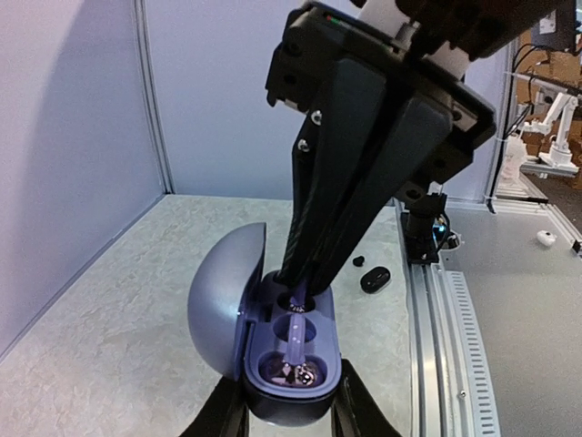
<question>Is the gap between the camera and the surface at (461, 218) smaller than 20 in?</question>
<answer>no</answer>
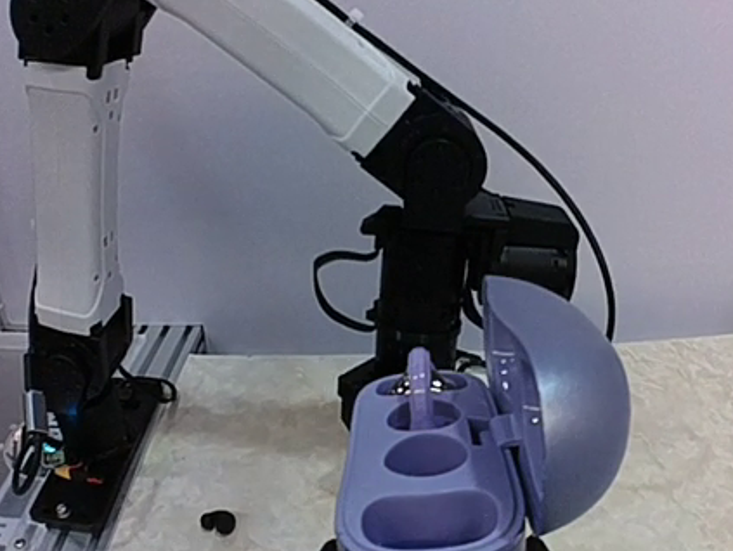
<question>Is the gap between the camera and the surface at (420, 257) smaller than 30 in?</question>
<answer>yes</answer>
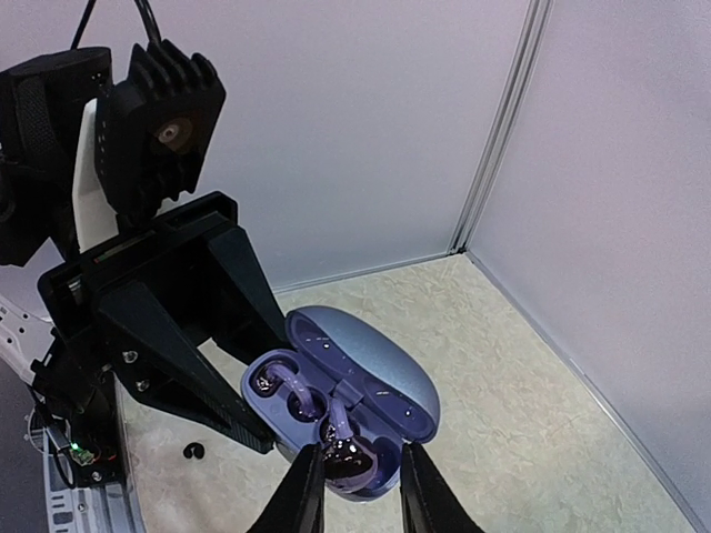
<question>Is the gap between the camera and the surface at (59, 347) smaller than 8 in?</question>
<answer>no</answer>
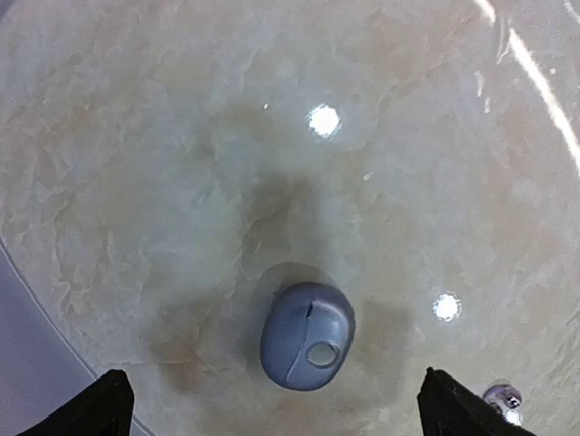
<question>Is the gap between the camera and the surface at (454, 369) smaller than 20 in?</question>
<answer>yes</answer>
